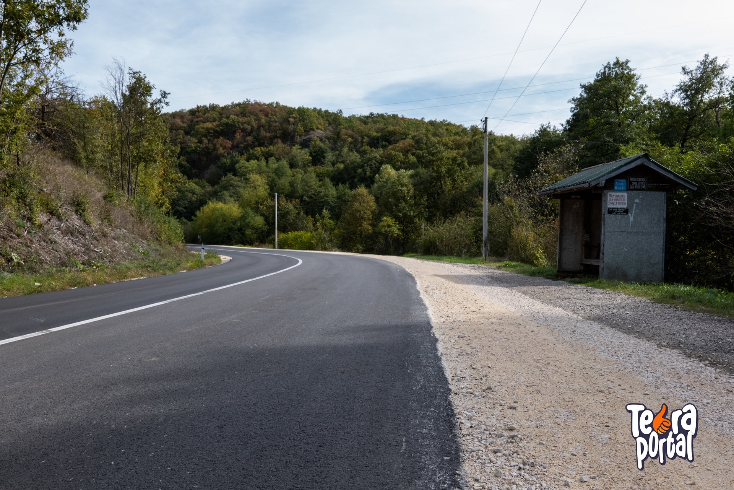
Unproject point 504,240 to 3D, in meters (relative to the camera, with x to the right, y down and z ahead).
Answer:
(7.74, -0.24, 25.80)

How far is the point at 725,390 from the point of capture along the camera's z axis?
3973 millimetres

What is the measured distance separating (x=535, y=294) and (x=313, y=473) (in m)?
9.45

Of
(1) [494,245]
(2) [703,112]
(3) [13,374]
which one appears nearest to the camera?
(3) [13,374]

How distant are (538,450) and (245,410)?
82.4 inches

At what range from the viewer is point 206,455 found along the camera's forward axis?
2.76 m

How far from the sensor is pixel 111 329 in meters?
6.32

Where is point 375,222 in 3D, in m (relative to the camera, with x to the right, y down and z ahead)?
(0.99, -2.67, 55.16)

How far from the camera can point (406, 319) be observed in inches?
294

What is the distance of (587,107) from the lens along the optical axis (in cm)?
3728

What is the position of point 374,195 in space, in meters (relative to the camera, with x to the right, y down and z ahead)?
(1.07, -6.80, 62.69)

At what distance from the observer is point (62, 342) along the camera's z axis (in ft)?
18.1

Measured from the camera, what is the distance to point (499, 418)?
3.40 metres

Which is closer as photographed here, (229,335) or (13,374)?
(13,374)

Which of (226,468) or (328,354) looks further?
(328,354)

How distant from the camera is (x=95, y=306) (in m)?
8.37

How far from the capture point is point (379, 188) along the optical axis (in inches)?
2431

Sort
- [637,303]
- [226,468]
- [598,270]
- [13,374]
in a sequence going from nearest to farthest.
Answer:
[226,468], [13,374], [637,303], [598,270]

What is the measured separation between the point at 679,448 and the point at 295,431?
254 cm

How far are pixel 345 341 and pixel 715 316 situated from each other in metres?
6.28

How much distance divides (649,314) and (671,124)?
1381 inches

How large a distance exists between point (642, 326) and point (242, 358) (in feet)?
19.1

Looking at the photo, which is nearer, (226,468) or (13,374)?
(226,468)
